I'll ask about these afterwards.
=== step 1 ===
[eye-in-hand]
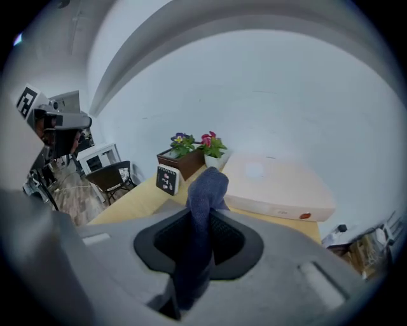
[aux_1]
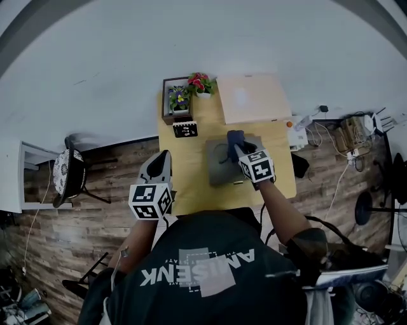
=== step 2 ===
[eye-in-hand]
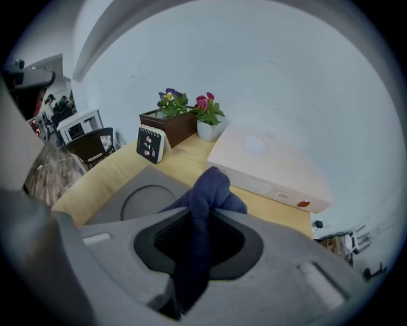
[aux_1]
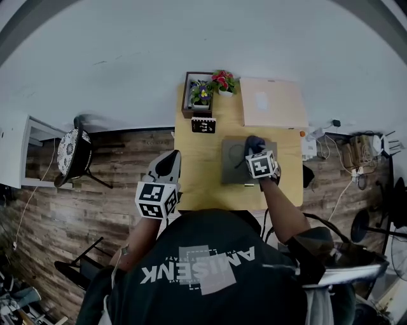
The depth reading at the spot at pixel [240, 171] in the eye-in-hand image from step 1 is 10.7 in.
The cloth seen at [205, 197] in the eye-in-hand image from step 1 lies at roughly 3.8 in from the camera.
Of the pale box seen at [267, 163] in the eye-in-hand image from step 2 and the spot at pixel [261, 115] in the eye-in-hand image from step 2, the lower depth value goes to the pale box seen at [267, 163] in the eye-in-hand image from step 2.
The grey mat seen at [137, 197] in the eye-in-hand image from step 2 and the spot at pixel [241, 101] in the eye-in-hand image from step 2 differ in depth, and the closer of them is the grey mat seen at [137, 197] in the eye-in-hand image from step 2.
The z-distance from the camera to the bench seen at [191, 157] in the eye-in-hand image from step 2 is 10.6 in.
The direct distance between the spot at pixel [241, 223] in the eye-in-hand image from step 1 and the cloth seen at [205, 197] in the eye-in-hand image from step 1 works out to 1.7 in.
